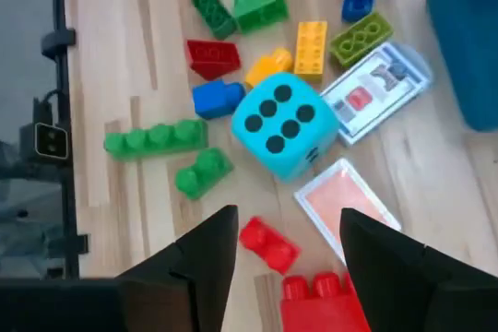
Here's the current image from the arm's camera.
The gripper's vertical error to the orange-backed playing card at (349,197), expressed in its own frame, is 3 inches down.
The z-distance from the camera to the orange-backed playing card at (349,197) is 12 inches.
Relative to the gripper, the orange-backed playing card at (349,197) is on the right.
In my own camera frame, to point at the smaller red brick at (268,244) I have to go down.
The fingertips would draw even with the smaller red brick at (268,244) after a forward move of 7 inches.
